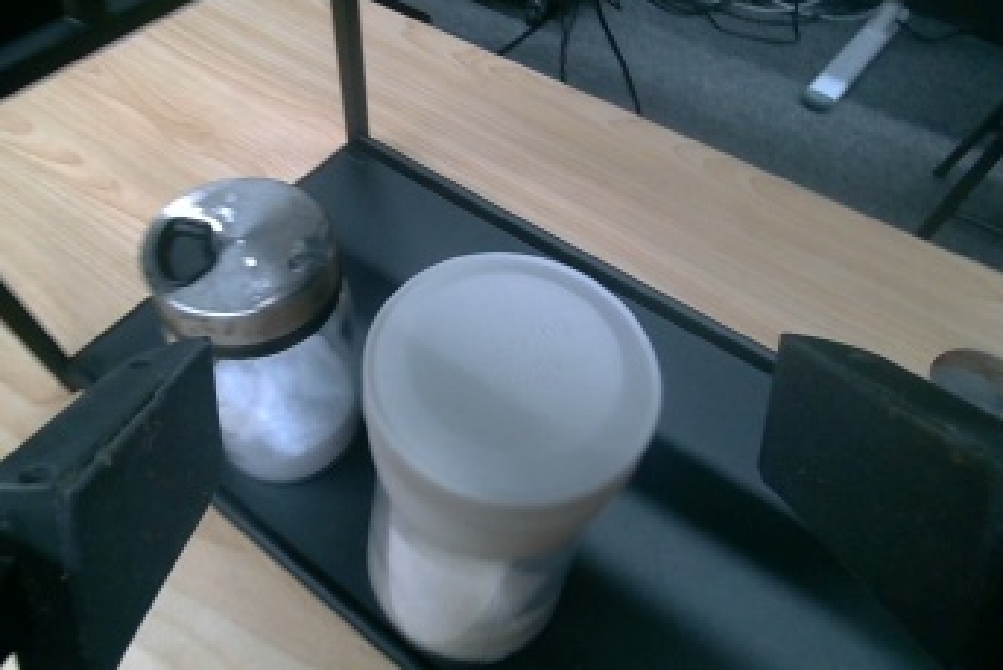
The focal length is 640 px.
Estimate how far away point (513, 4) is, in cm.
189.1
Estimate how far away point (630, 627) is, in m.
0.220
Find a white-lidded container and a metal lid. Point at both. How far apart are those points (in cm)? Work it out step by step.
White-lidded container: pixel (513, 373), depth ≈ 11.6 cm
Metal lid: pixel (241, 253), depth ≈ 17.3 cm
Gap across the image ≈ 7.2 cm
Depth gap = 17.3 - 11.6 = 5.7 cm
Straight-line distance = sqrt(gap across the image^2 + depth gap^2) = sqrt(7.2^2 + 5.7^2) = 9.2 cm
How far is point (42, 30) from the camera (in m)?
0.202
